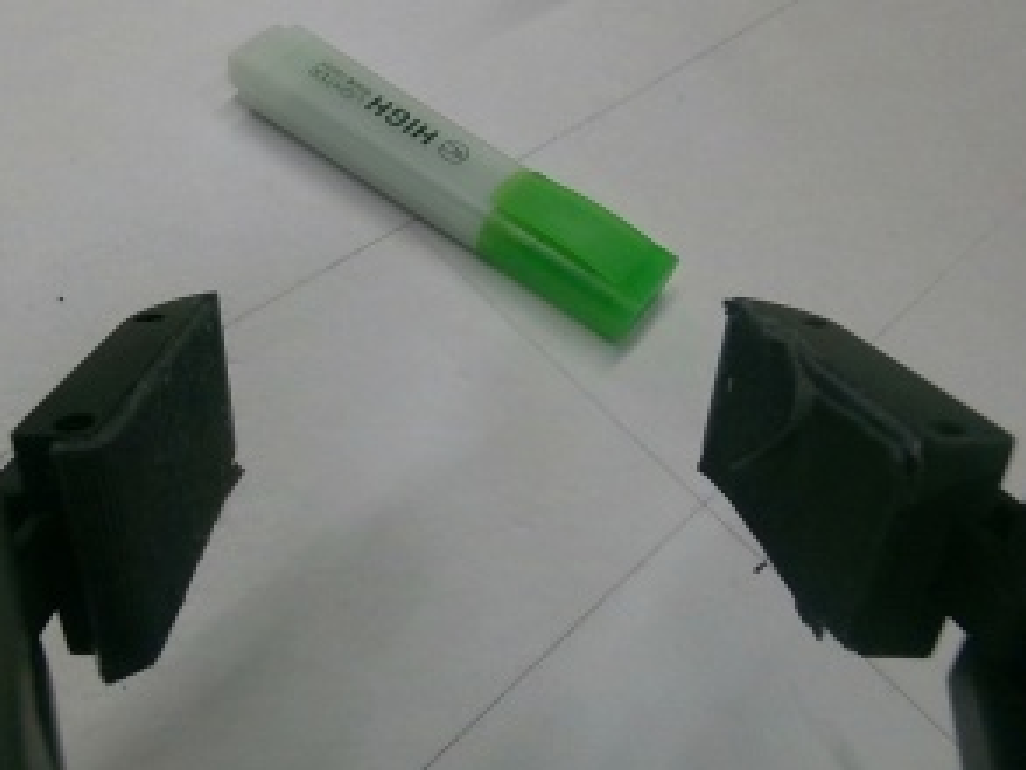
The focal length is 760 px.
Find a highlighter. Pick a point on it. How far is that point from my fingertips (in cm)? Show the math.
Where the fingertips would meet: at (454, 387), depth ≈ 10.8 cm
Highlighter: at (449, 173), depth ≈ 17.2 cm
Forward = object depth - fingertip depth = 17.2 - 10.8 = 6.4 cm
Right of the fingertips ≈ 0.2 cm
Down from the fingertips ≈ -5.1 cm
Total distance = √(forward² + right² + down²) = √(6.4² + 0.2² + (-5.1)²) = 8.2 cm
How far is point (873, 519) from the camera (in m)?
0.078
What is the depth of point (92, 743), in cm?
12.0
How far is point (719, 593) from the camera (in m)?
0.142
